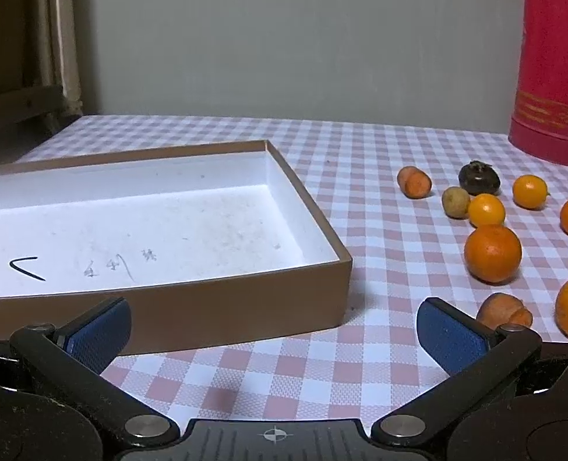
### Could you estimate how far the box @ x=198, y=309 is from the camera, in mm? Number only.
216

### Give me the range from the camera to the tablecloth @ x=369, y=155. Give it in mm. Number only.
503

### Camera-to-spot at pixel x=535, y=301 range, in mm? Number only.
257

### depth from camera for the flask @ x=567, y=38
Give it in mm. Number only.
412

### What distance is the spot at pixel x=468, y=317 from the camera at, in mm? Number only.
119

### Work out which of the spot at pixel x=418, y=380 and the spot at pixel x=22, y=211 is closer to the camera.
spot at pixel x=418, y=380

